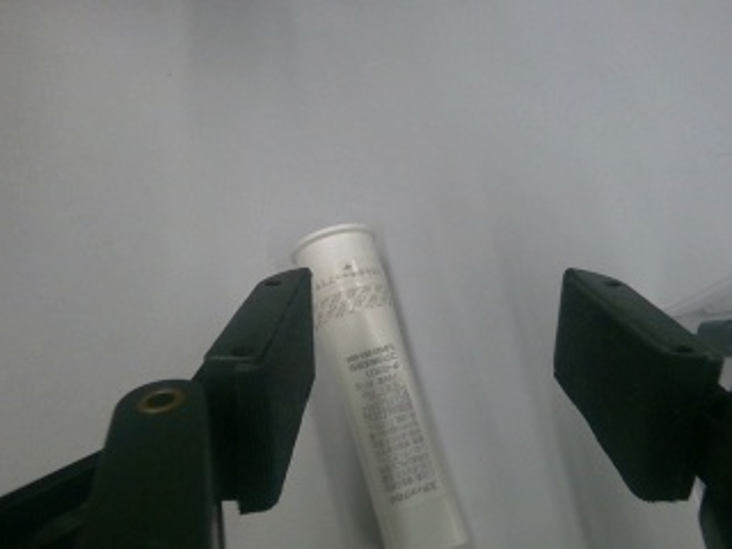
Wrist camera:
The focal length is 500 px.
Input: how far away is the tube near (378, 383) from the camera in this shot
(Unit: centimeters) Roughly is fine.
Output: 13
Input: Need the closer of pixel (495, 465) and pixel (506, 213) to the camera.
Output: pixel (495, 465)
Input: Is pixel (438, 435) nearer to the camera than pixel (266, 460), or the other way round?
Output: pixel (266, 460)
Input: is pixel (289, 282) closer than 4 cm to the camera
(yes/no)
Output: no
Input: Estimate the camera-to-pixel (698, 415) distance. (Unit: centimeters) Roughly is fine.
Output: 7
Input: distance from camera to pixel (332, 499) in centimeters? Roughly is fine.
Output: 14
